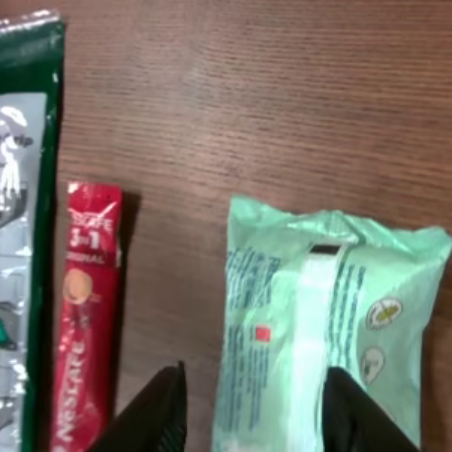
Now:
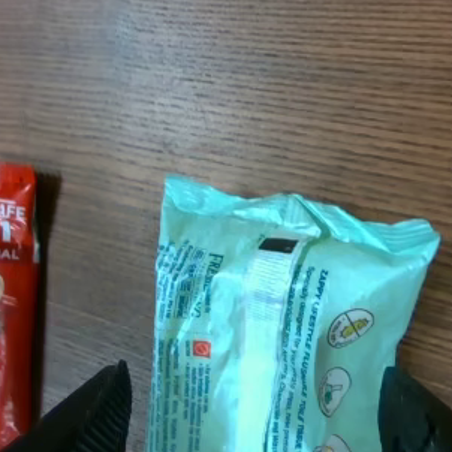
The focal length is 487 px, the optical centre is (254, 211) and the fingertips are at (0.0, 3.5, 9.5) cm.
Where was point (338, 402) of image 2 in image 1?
[375, 375]
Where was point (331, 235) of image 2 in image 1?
[367, 242]
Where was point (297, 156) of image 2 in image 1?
[343, 180]
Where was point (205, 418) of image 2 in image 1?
[264, 393]
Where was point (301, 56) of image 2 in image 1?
[347, 98]
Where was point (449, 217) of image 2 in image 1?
out of view
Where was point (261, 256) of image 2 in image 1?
[311, 258]
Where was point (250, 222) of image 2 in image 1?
[301, 232]
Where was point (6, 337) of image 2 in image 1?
[91, 329]
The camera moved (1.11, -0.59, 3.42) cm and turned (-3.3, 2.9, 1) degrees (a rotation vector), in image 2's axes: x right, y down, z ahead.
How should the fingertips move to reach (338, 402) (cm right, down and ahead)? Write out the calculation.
Same point in image 1: (375, 375)
Lens distortion: small
Corrected for the turn = (375, 375) rotated by (3.3, -2.9, -1) degrees = (350, 341)
Shift in y = 341 − 402 = -61 px
Pixels from centre = 341 − 211 = 130 px
Depth = (focal length × move down − pixels from centre × move ahead) ÷ shift = (487 × (-0.59) − 130 × 3.42) ÷ (-61) = (-287.33 − 444.6) ÷ (-61) = -731.93 ÷ (-61) = 12.0 cm
Right of the camera = (x − centre x) × depth ÷ focal length = (338 − 254) × 12.0 ÷ 487 = 2.1 cm
Down from the camera = (y − centre y) × depth ÷ focal length = (402 − 211) × 12.0 ÷ 487 = 4.7 cm
Offset = (right, down, depth) − fingertips = (2.1, 4.7, 12.0) − (0.0, 3.5, 9.5) = (2.1, 1.2, 2.5) cm
Would the fingertips close on that exact spot? no
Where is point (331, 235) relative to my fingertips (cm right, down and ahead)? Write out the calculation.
Same point in image 1: (367, 242)
Lens distortion: small
Corrected for the turn = (367, 242) rotated by (3.3, -2.9, -1) degrees = (341, 212)
Shift in y = 212 − 235 = -23 px
Pixels from centre = 212 − 211 = 1 px
Depth = (focal length × move down − pixels from centre × move ahead) ÷ shift = (487 × (-0.59) − 1 × 3.42) ÷ (-23) = (-287.33 − 3.42) ÷ (-23) = -290.75 ÷ (-23) = 12.6 cm
Right of the camera = (x − centre x) × depth ÷ focal length = (331 − 254) × 12.6 ÷ 487 = 2.0 cm
Down from the camera = (y − centre y) × depth ÷ focal length = (235 − 211) × 12.6 ÷ 487 = 0.6 cm
Offset = (right, down, depth) − fingertips = (2.0, 0.6, 12.6) − (0.0, 3.5, 9.5) = (2.0, -2.9, 3.1) cm
Would the fingertips close on that exact spot? no
